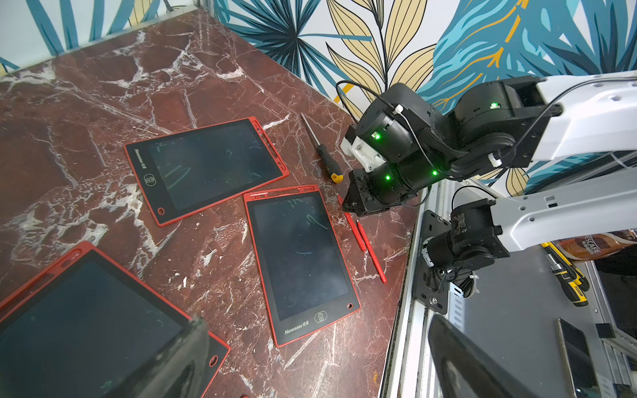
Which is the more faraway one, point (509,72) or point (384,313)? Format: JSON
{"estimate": "point (509,72)"}

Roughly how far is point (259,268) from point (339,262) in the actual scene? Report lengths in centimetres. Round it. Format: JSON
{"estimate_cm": 14}

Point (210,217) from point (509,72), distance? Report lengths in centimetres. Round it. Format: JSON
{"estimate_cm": 63}

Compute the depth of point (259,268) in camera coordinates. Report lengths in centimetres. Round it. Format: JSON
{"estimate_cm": 33}

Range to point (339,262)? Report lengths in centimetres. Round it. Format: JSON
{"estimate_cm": 39}

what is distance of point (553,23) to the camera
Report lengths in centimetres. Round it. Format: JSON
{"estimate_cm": 39}

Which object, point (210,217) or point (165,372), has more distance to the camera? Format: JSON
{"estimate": "point (210,217)"}

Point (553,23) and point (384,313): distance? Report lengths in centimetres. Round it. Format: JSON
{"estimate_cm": 56}

